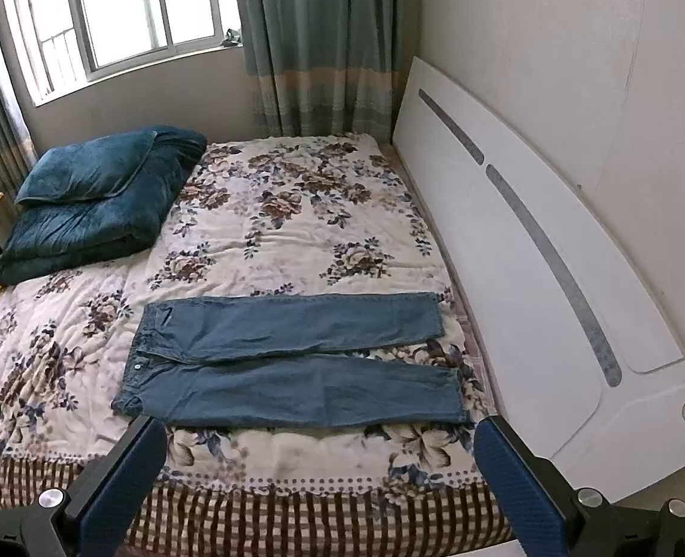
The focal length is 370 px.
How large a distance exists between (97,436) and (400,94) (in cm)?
205.9

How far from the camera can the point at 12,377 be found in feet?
2.753

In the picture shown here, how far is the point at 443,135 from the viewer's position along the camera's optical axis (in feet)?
4.483

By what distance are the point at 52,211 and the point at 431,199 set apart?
166.5 cm

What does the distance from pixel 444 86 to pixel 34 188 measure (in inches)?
74.54

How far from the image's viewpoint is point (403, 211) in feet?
4.692

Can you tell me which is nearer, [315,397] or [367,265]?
[315,397]

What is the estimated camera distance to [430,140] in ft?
4.836

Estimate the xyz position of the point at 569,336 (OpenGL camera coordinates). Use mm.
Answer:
(502, -114, -697)

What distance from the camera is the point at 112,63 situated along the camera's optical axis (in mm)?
1680

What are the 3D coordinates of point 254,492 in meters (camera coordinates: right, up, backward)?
(-0.192, -0.469, -0.701)

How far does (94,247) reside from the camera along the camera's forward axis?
1212 millimetres

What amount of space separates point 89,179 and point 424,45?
172.1cm

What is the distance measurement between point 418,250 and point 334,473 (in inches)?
31.87

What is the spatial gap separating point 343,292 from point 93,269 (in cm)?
97.8

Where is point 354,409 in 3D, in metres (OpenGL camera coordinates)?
(0.032, -0.315, -0.852)

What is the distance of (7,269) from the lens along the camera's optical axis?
3.850ft

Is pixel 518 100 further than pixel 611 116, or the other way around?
pixel 518 100

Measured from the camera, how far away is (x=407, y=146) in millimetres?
1729

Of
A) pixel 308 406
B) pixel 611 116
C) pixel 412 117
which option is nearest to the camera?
pixel 611 116

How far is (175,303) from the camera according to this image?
3.536ft

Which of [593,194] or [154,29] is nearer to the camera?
[593,194]

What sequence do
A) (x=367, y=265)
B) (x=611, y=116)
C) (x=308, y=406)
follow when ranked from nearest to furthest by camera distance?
(x=611, y=116)
(x=308, y=406)
(x=367, y=265)
